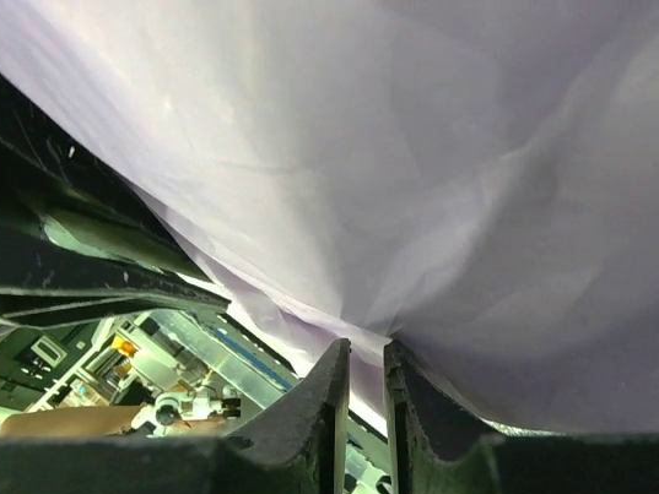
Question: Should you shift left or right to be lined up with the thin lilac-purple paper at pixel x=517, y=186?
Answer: Right.

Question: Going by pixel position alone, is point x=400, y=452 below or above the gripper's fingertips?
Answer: Below.

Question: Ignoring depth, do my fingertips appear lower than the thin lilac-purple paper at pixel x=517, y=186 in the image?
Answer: Yes.

